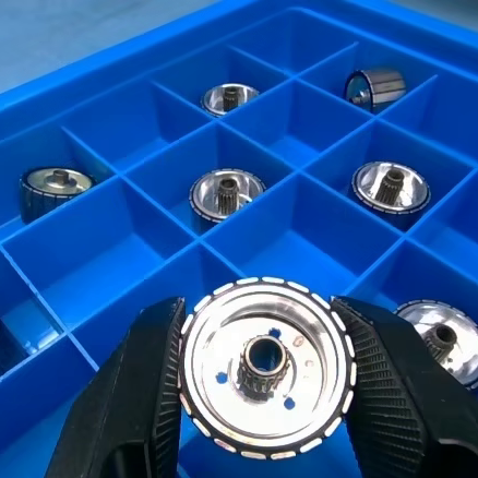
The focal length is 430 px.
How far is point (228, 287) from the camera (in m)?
0.095
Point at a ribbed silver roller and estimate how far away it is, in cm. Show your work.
Location: (269, 368)
Edges: (268, 277), (268, 457)
Size in the image = 457 - 277 = 180 px
Physical size: about 3.6 cm
Distance = focal length * physical size / size in the image = 430 * 3.6 / 180 = 8.6 cm
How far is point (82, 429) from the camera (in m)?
0.063
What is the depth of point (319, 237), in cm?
18.8
